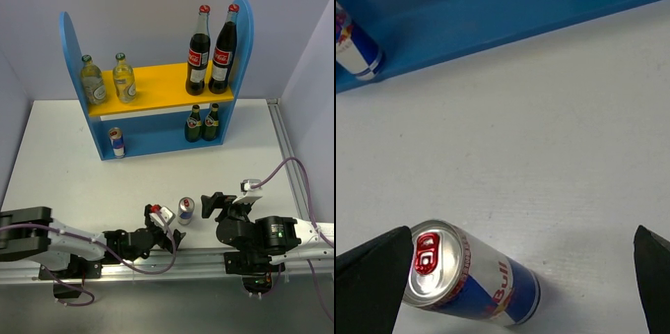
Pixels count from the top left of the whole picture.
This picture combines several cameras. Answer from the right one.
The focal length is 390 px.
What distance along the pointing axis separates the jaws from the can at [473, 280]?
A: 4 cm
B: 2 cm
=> B
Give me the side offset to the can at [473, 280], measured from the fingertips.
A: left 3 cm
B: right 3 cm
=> A
